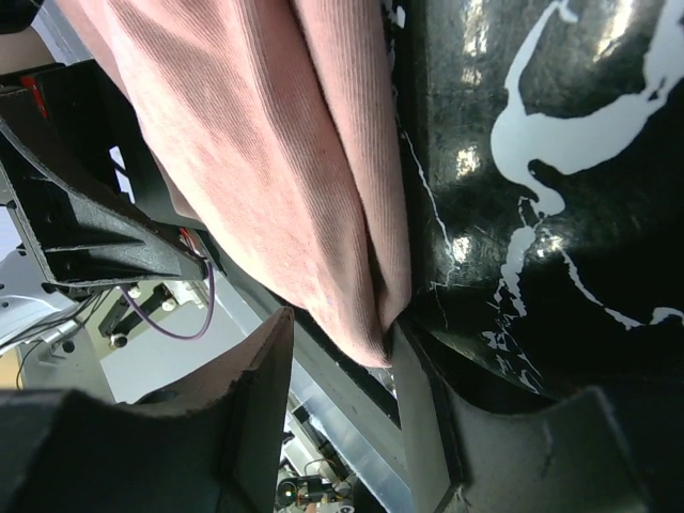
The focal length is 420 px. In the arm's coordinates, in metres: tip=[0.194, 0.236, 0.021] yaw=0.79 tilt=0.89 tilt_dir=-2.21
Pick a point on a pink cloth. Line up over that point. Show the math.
Pink cloth: pixel (260, 98)
Where the gripper would land: (341, 315)
Error right in the image ≈ -0.020 m
Error up in the image ≈ 0.080 m
Image right, in the arm's axes = (cos(yaw), sin(yaw)) = (cos(0.79), sin(0.79)) = (0.704, 0.710)
Image up, in the arm's axes = (-sin(yaw), cos(yaw)) = (-0.710, 0.704)
Move = error right · image right + error up · image up = -0.020 · (0.704, 0.710) + 0.080 · (-0.710, 0.704) = (-0.071, 0.042) m
Target = tip + move = (0.194, 0.236) + (-0.071, 0.042) = (0.123, 0.278) m
Length of the move = √((-0.071)² + 0.042²) = 0.082 m
Lined up to begin with (within 0.02 m)? 0.082 ≥ 0.02, so no
